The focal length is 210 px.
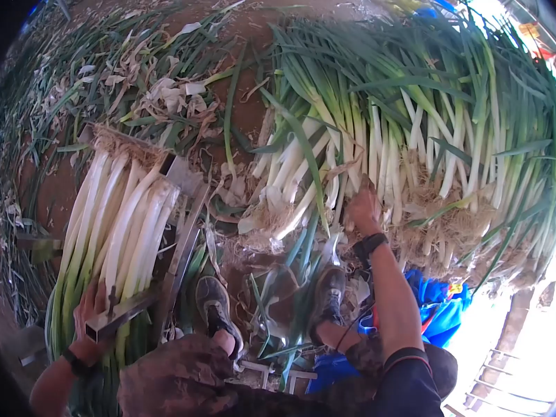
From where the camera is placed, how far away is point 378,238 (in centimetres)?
40.6

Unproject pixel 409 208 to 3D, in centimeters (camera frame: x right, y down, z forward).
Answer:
(38.1, -0.2, 53.6)

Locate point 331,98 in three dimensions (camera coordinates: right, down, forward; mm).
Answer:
(165, -348, 596)

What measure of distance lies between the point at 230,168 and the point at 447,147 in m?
0.635

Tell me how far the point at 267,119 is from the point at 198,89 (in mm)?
277

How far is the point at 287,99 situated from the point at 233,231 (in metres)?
0.464

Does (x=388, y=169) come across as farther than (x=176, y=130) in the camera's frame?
No

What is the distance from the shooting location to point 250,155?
27.08 inches

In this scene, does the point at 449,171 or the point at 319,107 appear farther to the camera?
the point at 319,107

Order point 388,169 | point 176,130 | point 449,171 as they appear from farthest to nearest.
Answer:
point 176,130 → point 388,169 → point 449,171

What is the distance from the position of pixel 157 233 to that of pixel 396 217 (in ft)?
2.033

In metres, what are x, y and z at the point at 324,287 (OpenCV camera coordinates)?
(0.145, 0.250, 0.633)

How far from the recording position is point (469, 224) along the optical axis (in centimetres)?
39.3

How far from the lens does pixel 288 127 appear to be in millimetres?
620

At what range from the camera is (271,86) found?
72.5 cm

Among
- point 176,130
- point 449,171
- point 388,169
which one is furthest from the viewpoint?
point 176,130

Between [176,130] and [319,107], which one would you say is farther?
[176,130]

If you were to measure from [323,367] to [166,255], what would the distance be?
2.230 feet

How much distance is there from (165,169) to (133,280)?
0.732 ft

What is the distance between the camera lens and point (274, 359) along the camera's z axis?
596 mm

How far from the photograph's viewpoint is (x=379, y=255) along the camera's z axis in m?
0.381

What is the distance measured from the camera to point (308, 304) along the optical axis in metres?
0.631

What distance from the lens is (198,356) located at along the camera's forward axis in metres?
0.284
